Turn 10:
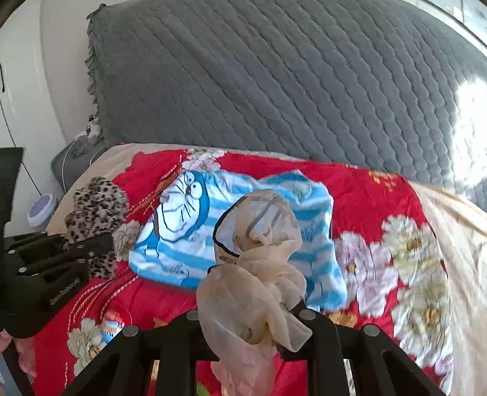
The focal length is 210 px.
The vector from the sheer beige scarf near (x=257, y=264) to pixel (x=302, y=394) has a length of 9.4 inches.
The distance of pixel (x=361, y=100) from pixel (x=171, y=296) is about 24.5 inches.
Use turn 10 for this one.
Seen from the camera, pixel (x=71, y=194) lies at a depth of 19.4 inches.
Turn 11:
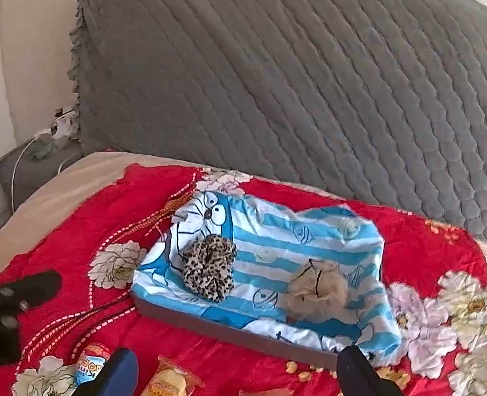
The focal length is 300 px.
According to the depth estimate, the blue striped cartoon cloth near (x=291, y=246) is 17.7 inches from the camera.
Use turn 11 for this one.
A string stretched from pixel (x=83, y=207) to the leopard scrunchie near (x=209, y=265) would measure 12.0 inches.
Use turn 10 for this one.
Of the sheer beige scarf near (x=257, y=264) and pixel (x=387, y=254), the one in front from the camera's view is the sheer beige scarf near (x=257, y=264).
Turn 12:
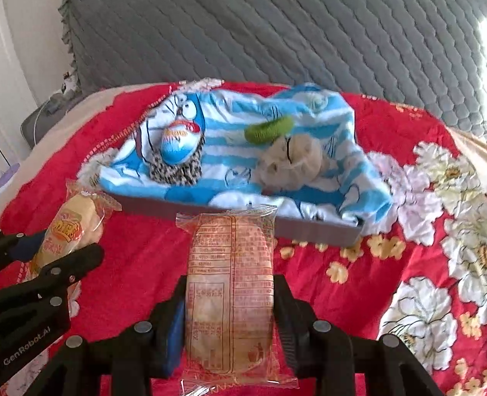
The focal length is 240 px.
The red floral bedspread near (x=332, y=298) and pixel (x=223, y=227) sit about 5.7 inches from each other.
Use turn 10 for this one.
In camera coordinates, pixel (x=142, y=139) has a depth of 23.1 inches.
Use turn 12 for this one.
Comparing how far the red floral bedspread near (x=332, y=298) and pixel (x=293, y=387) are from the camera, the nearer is pixel (x=293, y=387).
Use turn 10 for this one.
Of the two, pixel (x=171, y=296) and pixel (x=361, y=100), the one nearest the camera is pixel (x=171, y=296).
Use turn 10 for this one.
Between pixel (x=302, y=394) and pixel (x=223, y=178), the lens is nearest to pixel (x=302, y=394).
